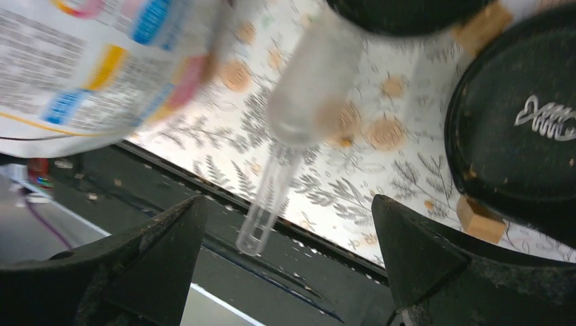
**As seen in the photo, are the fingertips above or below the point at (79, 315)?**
Above.

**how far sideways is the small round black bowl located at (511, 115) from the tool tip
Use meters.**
0.145 m right.

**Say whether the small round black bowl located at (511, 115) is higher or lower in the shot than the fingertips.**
Higher.

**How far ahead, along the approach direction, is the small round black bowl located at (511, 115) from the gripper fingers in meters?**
Roughly 0.066 m.

